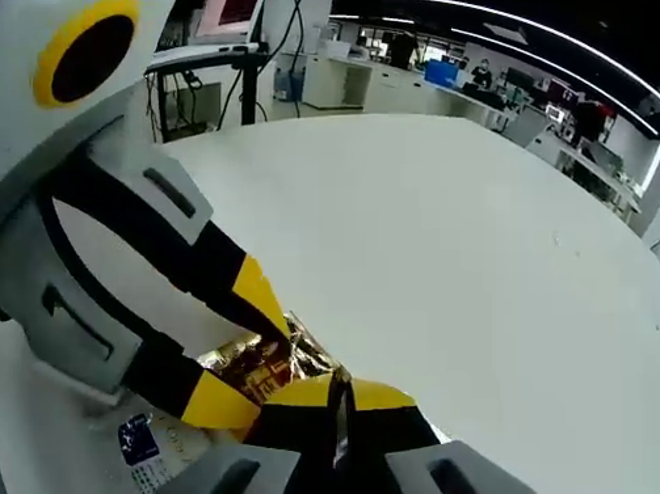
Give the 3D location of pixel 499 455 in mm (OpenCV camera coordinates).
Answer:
(90, 112, 96)

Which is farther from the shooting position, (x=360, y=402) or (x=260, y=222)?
(x=260, y=222)

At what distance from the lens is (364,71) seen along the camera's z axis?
3064 mm

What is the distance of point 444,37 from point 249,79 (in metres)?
5.581

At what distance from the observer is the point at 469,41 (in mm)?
3785

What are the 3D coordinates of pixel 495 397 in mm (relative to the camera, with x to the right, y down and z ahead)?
(97, 89, 124)

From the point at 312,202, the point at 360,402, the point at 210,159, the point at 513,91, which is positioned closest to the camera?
the point at 360,402

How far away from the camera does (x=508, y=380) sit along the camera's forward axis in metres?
0.133

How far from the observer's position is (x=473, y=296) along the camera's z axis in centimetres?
18.6

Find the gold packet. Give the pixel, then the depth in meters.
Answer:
[255, 361], 0.130 meters

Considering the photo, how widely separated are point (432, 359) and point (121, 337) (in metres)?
0.152

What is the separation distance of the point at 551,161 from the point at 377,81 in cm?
179.1

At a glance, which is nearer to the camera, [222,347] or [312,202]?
[222,347]

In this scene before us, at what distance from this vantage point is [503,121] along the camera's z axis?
7.273ft

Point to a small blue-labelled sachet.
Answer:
(137, 442)

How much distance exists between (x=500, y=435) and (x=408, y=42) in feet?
14.701

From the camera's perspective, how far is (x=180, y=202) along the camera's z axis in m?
0.100

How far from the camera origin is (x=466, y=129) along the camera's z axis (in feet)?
2.212

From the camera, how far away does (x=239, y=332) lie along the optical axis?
0.474 feet
